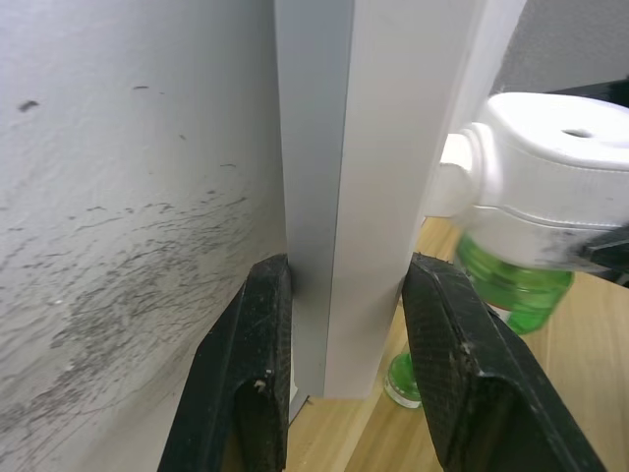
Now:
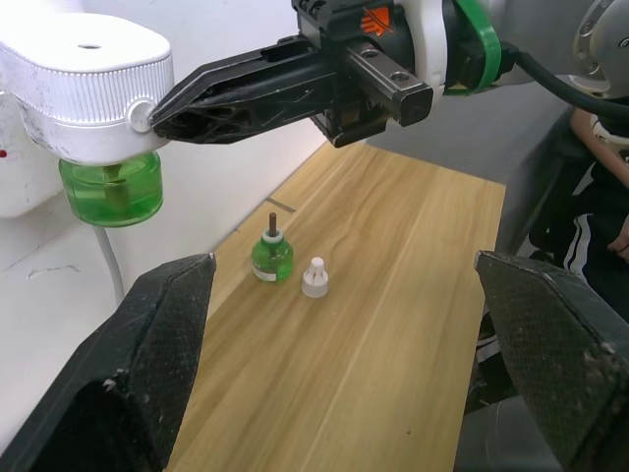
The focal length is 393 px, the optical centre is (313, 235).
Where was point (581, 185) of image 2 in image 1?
out of view
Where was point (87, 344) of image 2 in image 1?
on the gripper
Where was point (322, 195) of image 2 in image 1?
hidden
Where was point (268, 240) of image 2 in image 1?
hidden
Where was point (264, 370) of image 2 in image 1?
out of view
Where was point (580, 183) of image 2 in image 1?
out of view
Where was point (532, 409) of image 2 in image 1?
on the gripper
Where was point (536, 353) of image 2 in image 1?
on the gripper
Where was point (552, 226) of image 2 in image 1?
out of view
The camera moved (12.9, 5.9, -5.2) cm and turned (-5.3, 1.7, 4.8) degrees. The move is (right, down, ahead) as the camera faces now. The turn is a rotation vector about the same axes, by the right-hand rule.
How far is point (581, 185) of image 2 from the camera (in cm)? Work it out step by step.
In image 1: out of view, so can't triangulate
Depth by eye ≈ 92.1 cm
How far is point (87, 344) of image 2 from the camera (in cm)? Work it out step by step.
In image 1: it moves with the camera, so can't triangulate
Depth by eye ≈ 6.4 cm
